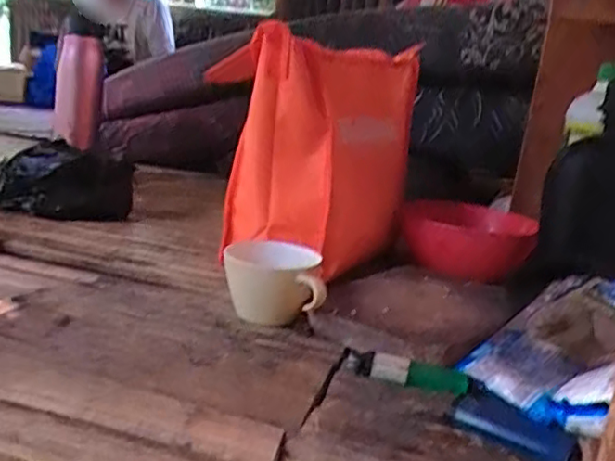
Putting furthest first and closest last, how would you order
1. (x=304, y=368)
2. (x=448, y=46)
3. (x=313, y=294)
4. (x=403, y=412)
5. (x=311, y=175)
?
(x=448, y=46), (x=311, y=175), (x=313, y=294), (x=304, y=368), (x=403, y=412)

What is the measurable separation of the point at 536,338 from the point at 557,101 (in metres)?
0.40

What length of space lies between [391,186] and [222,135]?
514 mm

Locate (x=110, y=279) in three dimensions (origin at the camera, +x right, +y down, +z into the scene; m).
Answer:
(-0.175, 0.044, 0.565)

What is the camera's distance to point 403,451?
33.2 centimetres

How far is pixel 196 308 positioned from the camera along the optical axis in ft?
1.70

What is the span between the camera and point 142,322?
1.526 feet

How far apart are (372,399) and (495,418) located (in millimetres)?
75

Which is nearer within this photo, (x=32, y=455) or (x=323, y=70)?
(x=32, y=455)

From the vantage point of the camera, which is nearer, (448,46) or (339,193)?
(339,193)

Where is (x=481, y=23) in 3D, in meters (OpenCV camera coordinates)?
(0.246, -0.292, 0.900)

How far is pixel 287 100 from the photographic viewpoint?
57.8 centimetres

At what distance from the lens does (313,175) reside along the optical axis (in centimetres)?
56.8

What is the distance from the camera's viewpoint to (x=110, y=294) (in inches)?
20.76

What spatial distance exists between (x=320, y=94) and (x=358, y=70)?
99 millimetres

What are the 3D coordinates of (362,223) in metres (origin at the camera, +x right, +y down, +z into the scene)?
(0.054, -0.007, 0.623)

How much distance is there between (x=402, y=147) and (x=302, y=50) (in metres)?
0.20

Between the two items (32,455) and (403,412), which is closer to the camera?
(32,455)

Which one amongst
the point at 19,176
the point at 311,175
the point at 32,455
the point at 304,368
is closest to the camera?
the point at 32,455

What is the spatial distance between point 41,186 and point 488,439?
0.54 meters

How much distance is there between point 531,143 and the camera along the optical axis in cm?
76.2

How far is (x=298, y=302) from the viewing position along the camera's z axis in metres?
0.49

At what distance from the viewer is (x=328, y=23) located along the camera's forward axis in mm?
914
